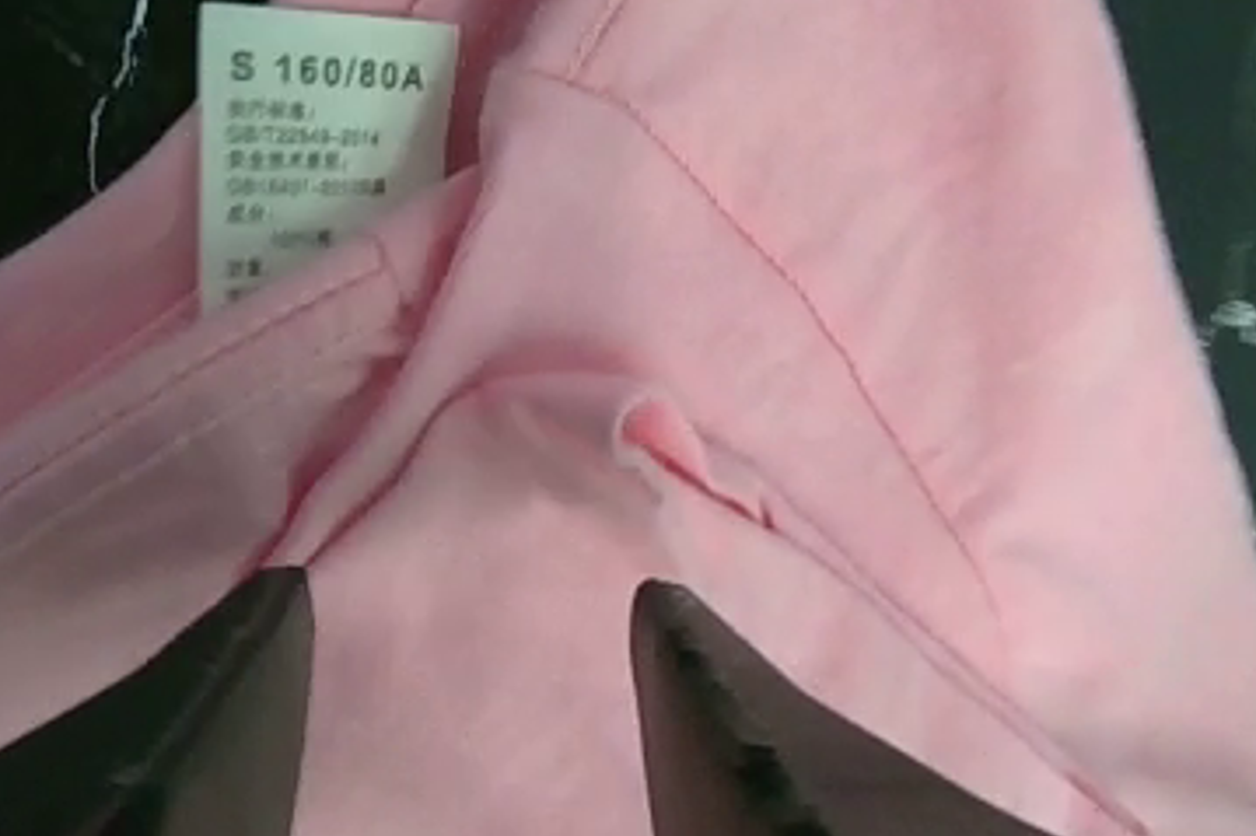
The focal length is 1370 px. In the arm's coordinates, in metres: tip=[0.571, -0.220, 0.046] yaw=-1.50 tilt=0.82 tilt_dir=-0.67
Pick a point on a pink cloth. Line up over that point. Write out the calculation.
Pink cloth: pixel (781, 313)
Going straight down, the gripper lands at: (383, 553)
Error right in the picture: about 0.062 m
Error up in the picture: about 0.023 m
Picture right, in the arm's axes = (cos(yaw), sin(yaw)) = (cos(-1.50), sin(-1.50)) = (0.071, -0.997)
Picture up, in the arm's axes = (-sin(yaw), cos(yaw)) = (0.997, 0.071)
Move = error right * picture right + error up * picture up = 0.062 * (0.071, -0.997) + 0.023 * (0.997, 0.071) = (0.027, -0.060) m
New position = tip + move = (0.571, -0.220) + (0.027, -0.060) = (0.598, -0.280) m
Distance to move = sqrt(0.027^2 + (-0.060)^2) = 0.066 m
Lined up before moving (within 0.02 m)? 0.066 >= 0.02, so no
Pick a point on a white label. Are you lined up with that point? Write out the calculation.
White label: pixel (323, 103)
Going straight down, the gripper lands at: (383, 553)
Error right in the picture: about -0.006 m
Error up in the picture: about 0.053 m
Picture right, in the arm's axes = (cos(yaw), sin(yaw)) = (cos(-1.50), sin(-1.50)) = (0.071, -0.997)
Picture up, in the arm's axes = (-sin(yaw), cos(yaw)) = (0.997, 0.071)
Move = error right * picture right + error up * picture up = -0.006 * (0.071, -0.997) + 0.053 * (0.997, 0.071) = (0.052, 0.010) m
New position = tip + move = (0.571, -0.220) + (0.052, 0.010) = (0.623, -0.210) m
Distance to move = sqrt(0.052^2 + 0.010^2) = 0.053 m
Lined up (within 0.02 m)? 0.053 >= 0.02, so no
